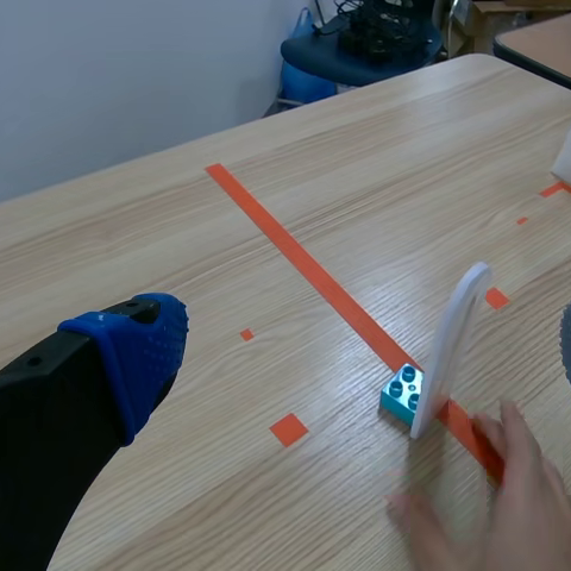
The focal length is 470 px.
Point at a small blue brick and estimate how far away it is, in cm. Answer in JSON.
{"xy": [399, 399], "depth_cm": 32.8}
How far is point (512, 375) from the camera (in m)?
0.363
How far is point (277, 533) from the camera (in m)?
0.286
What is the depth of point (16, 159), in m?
0.830
